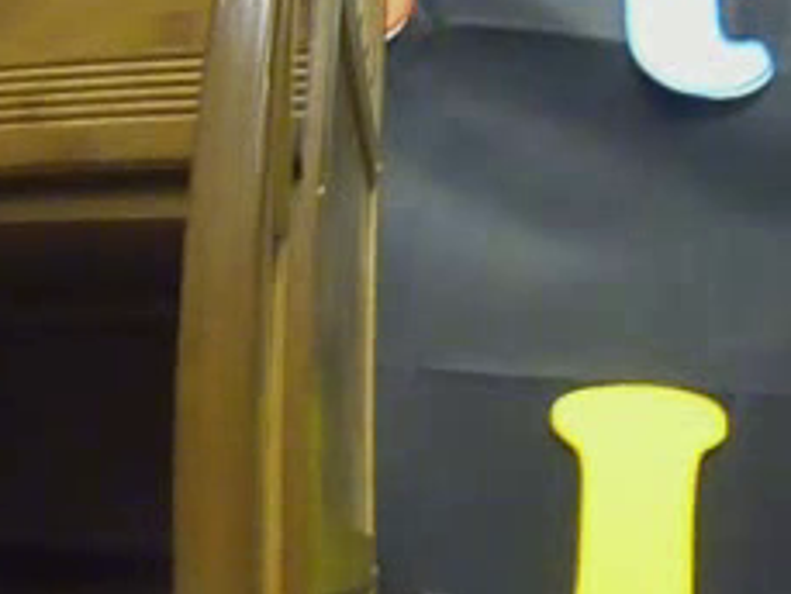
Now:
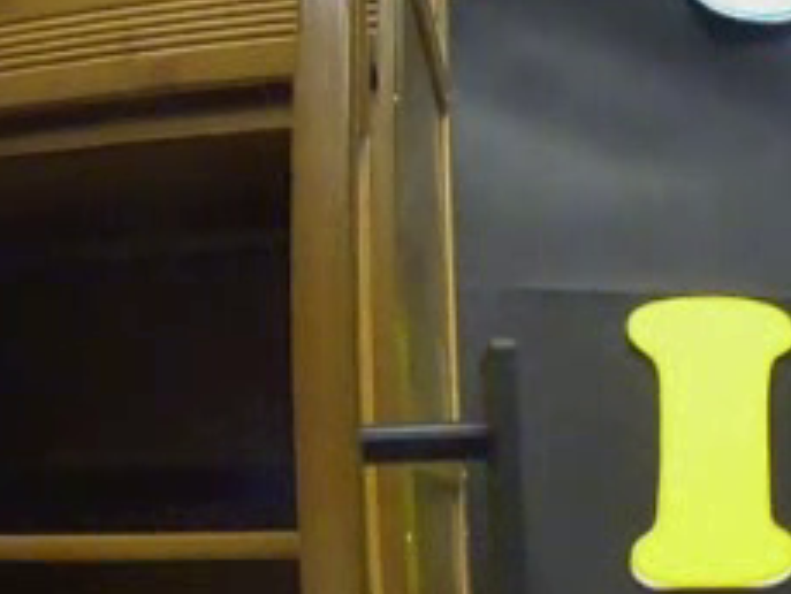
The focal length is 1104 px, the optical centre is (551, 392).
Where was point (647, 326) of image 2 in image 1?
[572, 414]
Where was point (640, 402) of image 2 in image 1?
[561, 493]
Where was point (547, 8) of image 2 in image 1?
[487, 72]
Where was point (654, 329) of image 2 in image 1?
[579, 418]
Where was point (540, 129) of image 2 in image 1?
[471, 200]
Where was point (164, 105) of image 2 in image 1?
[59, 183]
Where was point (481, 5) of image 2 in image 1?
[420, 64]
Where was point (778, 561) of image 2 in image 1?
out of view
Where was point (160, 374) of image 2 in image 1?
[58, 449]
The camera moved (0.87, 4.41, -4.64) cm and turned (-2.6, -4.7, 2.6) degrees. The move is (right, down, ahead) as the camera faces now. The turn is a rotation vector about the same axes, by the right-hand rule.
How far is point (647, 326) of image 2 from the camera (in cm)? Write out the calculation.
Match in image 1: (572, 414)
Lens distortion: too large to triangulate
Depth ≈ 112.6 cm
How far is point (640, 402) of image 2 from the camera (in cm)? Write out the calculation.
Match in image 1: (561, 493)
Lens distortion: too large to triangulate
Depth ≈ 111.8 cm
